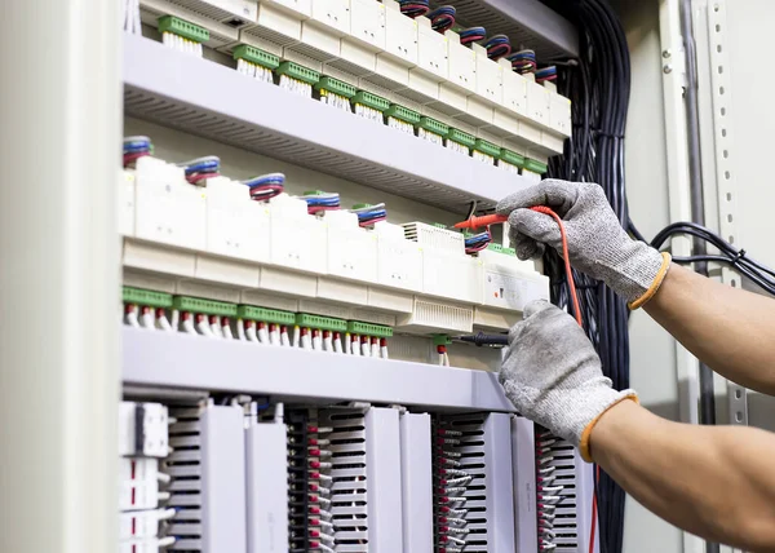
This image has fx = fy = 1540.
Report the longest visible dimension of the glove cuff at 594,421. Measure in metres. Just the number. 0.08
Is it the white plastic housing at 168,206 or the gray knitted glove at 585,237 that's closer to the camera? white plastic housing
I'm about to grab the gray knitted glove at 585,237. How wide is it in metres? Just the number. 0.08
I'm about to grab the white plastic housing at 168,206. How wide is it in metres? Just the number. 0.07
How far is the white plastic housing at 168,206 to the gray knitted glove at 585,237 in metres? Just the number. 0.52
